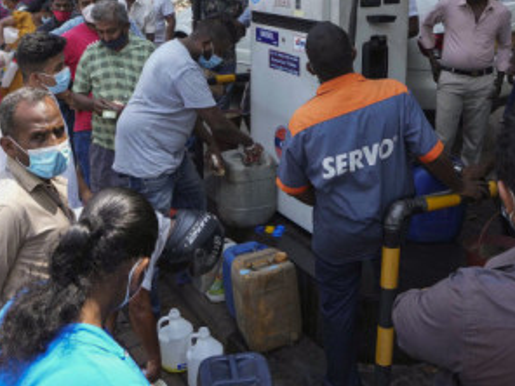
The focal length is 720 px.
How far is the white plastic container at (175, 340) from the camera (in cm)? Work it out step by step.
Edges: (176, 308), (176, 373)
True size ~ 37.1 cm
Apparent size = 373 - 308 = 65 px
Distance from the camera = focal length * true size / apparent size = 720 * 37.1 / 65 = 411.0 cm
